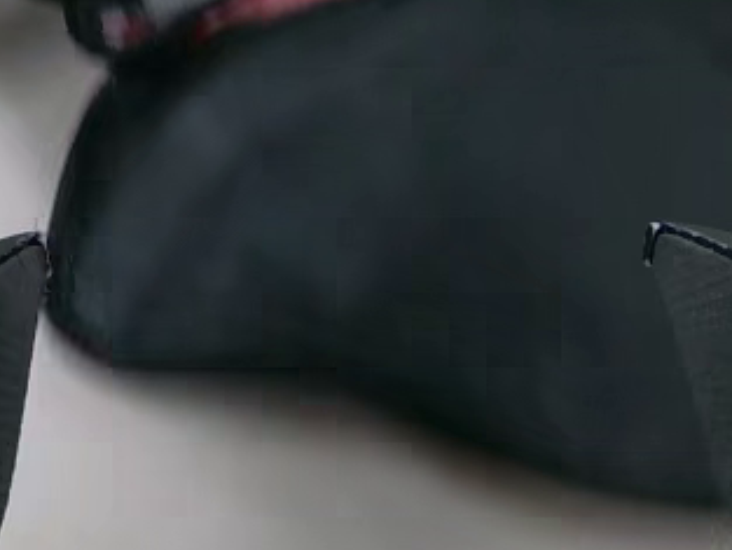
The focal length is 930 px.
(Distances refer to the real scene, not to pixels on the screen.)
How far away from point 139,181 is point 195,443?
82 millimetres

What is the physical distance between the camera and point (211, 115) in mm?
286

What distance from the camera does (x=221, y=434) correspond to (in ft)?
0.82

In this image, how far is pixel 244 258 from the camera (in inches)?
10.53

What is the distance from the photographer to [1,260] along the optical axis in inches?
3.46

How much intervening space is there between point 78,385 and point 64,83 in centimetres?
11.1

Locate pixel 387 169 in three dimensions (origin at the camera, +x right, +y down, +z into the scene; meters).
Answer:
(0.006, -0.033, 0.285)

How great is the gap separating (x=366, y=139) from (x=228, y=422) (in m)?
0.10

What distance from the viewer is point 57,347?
0.26 metres

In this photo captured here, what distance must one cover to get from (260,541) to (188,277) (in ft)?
0.25

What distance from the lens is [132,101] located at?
0.29 m

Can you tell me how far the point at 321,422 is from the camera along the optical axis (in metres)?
0.26

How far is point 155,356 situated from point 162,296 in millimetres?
18

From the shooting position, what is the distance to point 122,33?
0.963ft

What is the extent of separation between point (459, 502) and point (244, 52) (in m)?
0.15

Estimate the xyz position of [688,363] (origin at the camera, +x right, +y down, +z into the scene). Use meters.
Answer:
(0.034, 0.009, 0.105)

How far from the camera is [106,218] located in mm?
272

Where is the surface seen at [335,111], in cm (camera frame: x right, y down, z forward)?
(-1.0, -5.2, 29.2)
